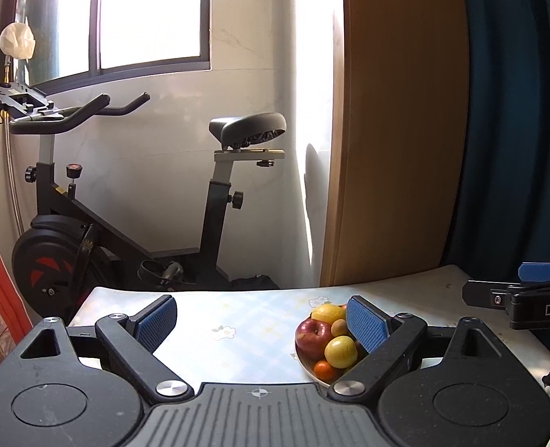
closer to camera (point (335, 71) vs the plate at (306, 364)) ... The plate at (306, 364).
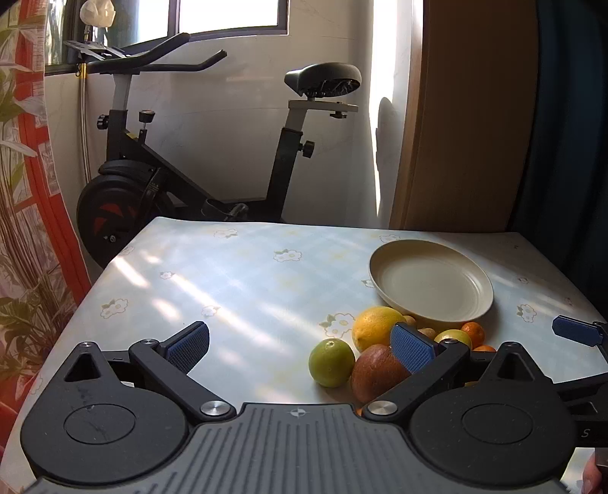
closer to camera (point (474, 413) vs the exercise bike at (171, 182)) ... Point (474, 413).
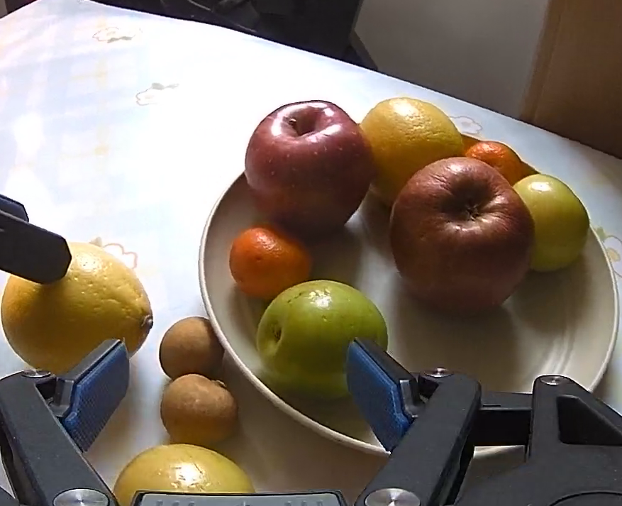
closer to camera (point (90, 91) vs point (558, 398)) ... Point (558, 398).
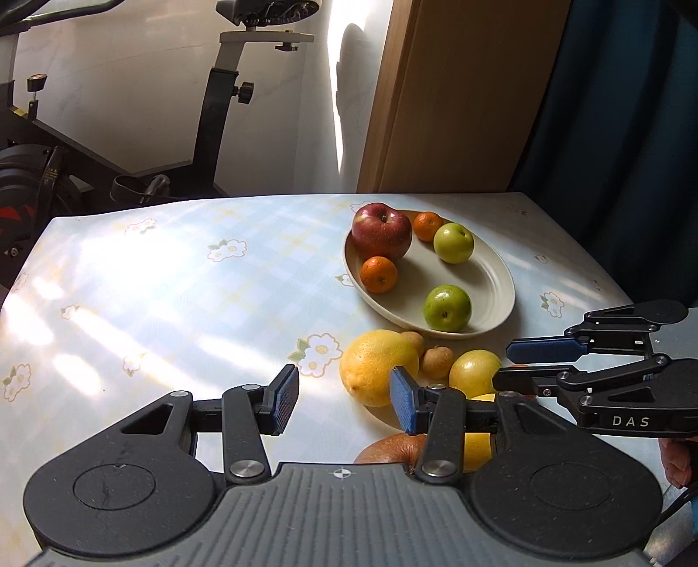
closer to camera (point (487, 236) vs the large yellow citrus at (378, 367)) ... The large yellow citrus at (378, 367).
